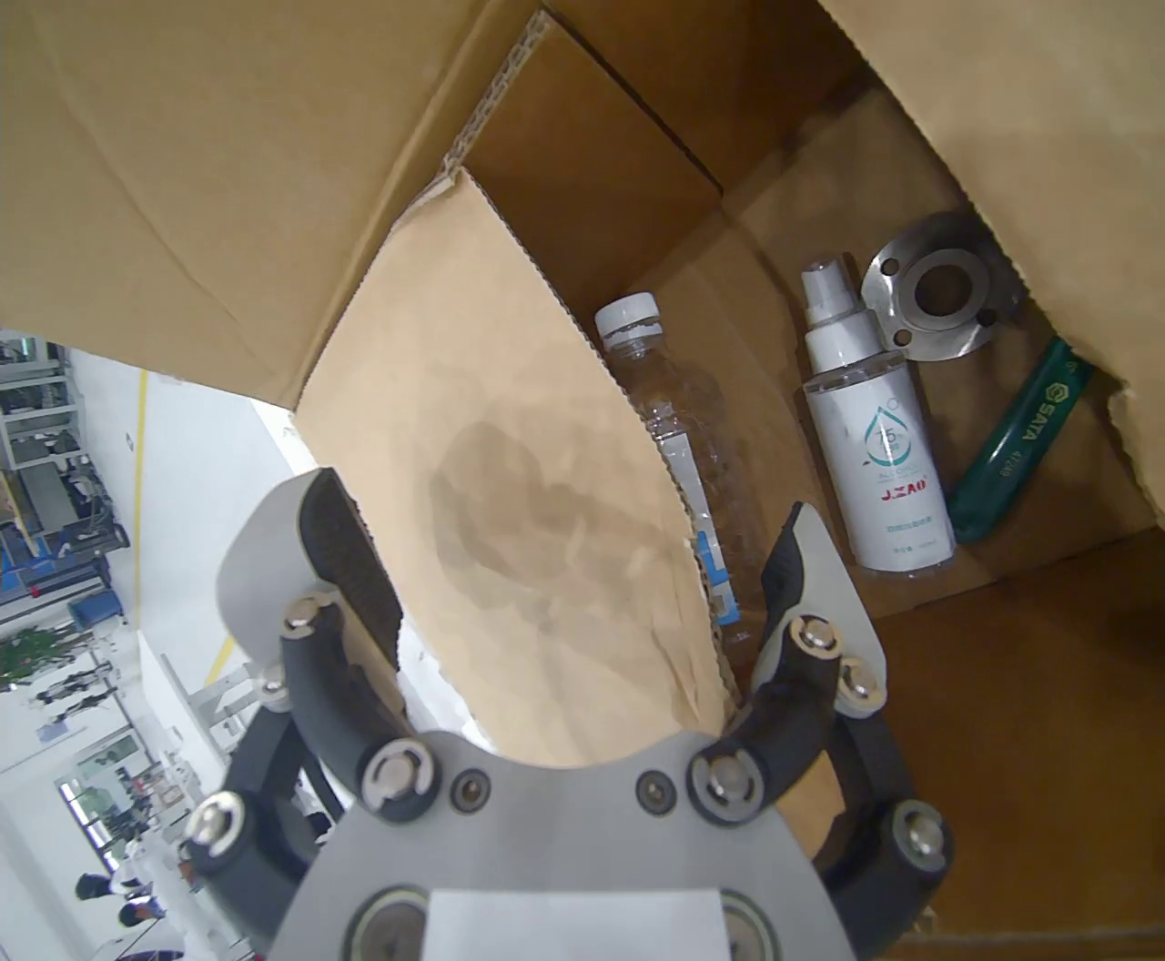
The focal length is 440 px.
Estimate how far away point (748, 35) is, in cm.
12.2
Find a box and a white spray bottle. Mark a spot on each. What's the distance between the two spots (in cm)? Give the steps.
Box: at (604, 168), depth ≈ 14.1 cm
White spray bottle: at (863, 405), depth ≈ 17.2 cm
Gap across the image ≈ 13.0 cm
Depth gap = 17.2 − 14.1 = 3.1 cm
Straight-line distance = √(gap across the image² + depth gap²) = √(13.0² + 3.1²) = 13.4 cm
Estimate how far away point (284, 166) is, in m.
0.094
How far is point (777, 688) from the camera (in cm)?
7.4
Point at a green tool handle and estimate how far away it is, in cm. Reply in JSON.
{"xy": [993, 481], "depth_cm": 17.5}
